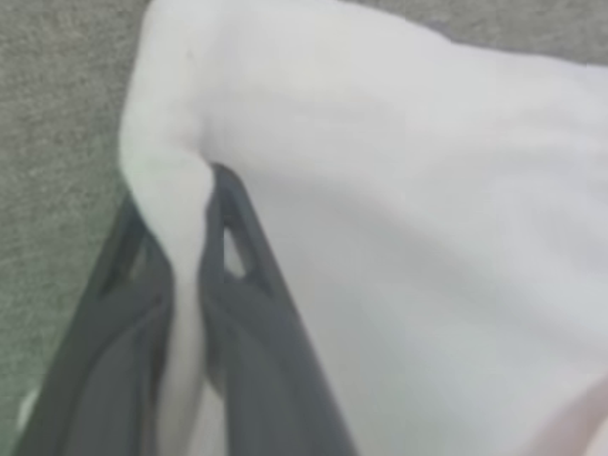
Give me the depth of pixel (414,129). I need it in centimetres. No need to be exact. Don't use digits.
twelve centimetres
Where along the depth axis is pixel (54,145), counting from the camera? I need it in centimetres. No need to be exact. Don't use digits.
eleven centimetres
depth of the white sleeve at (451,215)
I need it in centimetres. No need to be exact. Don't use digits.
twelve centimetres
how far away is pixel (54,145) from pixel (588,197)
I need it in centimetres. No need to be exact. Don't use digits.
nine centimetres
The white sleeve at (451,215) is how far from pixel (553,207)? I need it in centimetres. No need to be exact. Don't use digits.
two centimetres
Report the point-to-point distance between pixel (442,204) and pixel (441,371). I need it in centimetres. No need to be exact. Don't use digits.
three centimetres
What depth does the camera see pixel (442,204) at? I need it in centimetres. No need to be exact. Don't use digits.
twelve centimetres
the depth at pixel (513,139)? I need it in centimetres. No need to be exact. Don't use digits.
twelve centimetres
